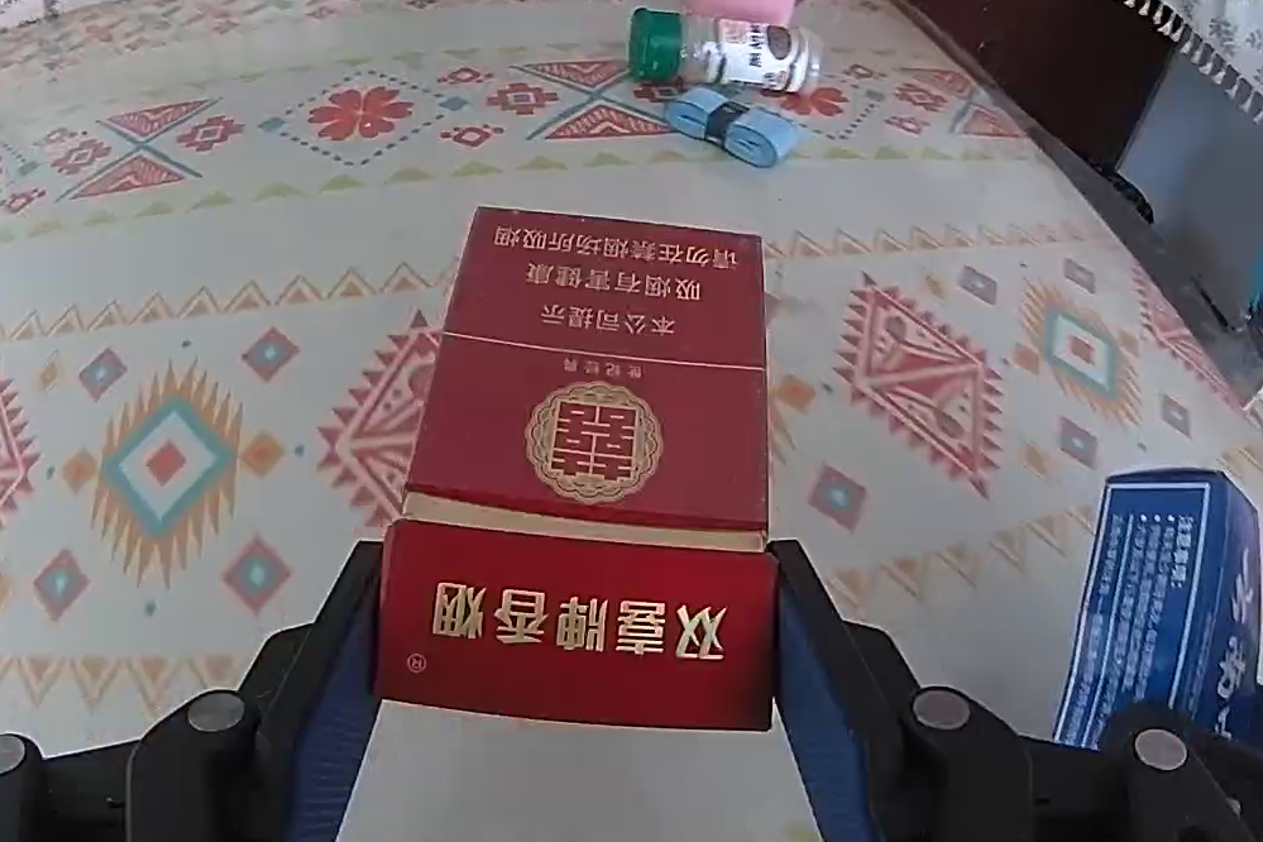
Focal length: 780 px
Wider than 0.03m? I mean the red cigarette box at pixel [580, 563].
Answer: yes
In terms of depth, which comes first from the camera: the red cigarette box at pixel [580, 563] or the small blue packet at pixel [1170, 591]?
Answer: The red cigarette box sits closer.
